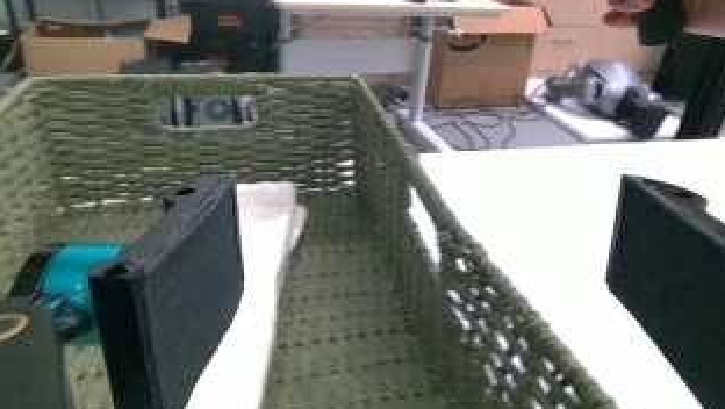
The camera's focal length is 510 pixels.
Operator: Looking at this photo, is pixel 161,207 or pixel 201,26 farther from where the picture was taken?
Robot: pixel 201,26
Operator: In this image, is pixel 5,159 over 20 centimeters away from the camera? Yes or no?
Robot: Yes.
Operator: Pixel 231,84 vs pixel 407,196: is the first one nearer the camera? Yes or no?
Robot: No.
